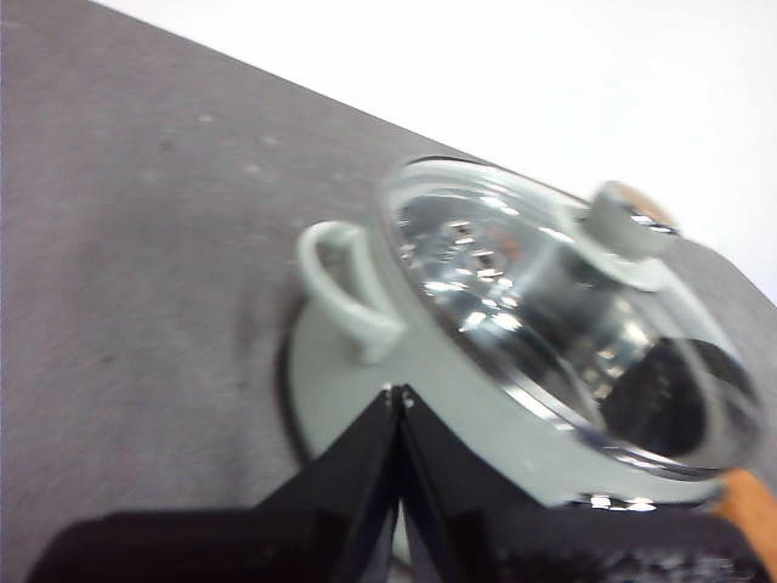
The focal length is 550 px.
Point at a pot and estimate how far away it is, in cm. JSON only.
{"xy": [511, 254], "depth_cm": 40.0}
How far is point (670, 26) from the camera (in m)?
0.737
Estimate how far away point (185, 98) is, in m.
0.564
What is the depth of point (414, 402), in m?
0.119
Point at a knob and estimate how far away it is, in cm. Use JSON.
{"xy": [624, 219], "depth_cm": 27.0}
